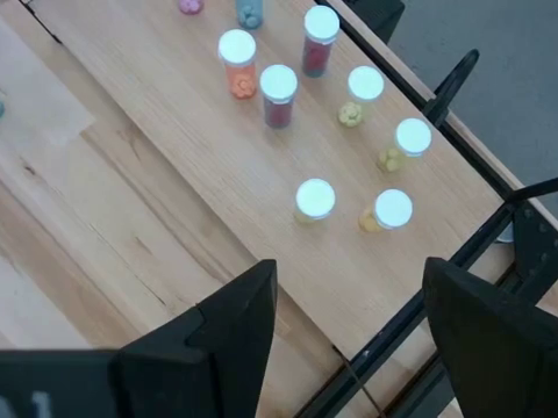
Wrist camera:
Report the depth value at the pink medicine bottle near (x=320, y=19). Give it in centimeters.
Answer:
I'd say 28 centimeters.
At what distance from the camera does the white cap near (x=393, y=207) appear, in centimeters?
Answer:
About 26 centimeters from the camera.
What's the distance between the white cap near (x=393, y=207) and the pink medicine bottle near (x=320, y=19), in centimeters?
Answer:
About 15 centimeters.
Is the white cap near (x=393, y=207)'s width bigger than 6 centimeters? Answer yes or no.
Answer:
no
